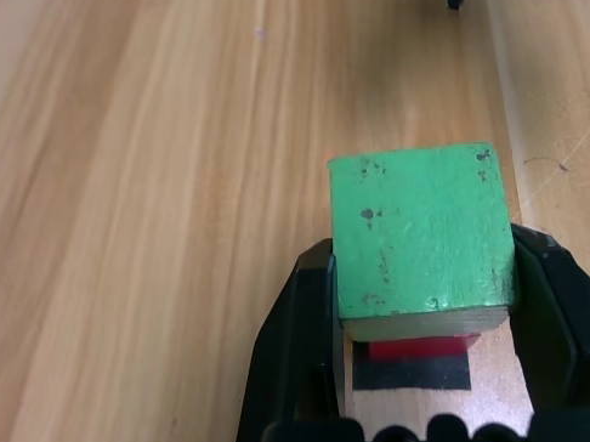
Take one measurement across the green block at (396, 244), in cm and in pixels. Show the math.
Physical size ≈ 4.1 cm
Edge pixels: (334, 249), (511, 235)
Size in the image = sqrt((511 - 334)^2 + (249 - 235)^2) = 178 px
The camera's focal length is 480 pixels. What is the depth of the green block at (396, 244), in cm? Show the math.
Depth = focal length * physical size / size in the image = 480 * 4.1 / 178 = 11.1 cm
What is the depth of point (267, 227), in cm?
23.3
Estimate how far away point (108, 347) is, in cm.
20.8
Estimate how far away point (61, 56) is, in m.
0.28
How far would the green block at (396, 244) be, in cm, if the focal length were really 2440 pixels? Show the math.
Depth = focal length * physical size / size in the image = 2440 * 4.1 / 178 = 56.2 cm
